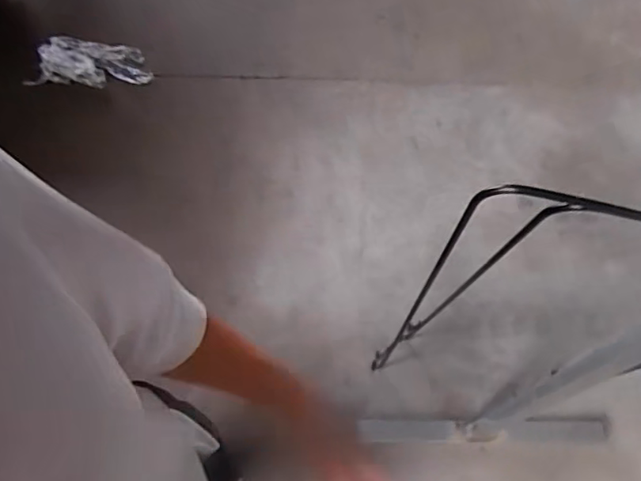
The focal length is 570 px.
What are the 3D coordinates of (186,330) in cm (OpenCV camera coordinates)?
(-10.5, 7.1, 44.8)

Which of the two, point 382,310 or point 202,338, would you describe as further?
point 382,310

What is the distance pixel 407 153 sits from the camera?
5.752 ft

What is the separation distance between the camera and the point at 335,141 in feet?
5.848

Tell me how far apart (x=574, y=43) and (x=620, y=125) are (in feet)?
1.584

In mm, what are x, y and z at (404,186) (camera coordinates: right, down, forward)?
(252, -162, 1705)

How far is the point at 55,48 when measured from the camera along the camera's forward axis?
1.714 m

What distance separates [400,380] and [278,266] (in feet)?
1.471

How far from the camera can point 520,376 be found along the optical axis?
147.6 cm

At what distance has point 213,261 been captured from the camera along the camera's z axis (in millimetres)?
1578

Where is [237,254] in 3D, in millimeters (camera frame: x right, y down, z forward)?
(-232, 39, 1599)

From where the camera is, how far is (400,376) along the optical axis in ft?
4.796

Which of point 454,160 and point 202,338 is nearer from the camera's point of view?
point 202,338

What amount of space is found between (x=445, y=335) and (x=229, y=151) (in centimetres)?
84.8

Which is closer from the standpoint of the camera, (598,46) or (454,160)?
(454,160)

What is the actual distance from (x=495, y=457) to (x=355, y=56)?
51.54 inches

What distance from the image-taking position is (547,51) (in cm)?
213.1

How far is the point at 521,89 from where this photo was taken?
1973mm

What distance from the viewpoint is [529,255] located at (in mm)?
1633

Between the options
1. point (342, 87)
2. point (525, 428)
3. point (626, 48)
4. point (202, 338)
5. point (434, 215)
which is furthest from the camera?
point (626, 48)

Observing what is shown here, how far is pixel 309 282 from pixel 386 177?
417mm

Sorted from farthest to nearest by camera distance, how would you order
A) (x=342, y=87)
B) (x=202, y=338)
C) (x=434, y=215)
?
(x=342, y=87)
(x=434, y=215)
(x=202, y=338)

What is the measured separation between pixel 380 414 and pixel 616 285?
0.774 m
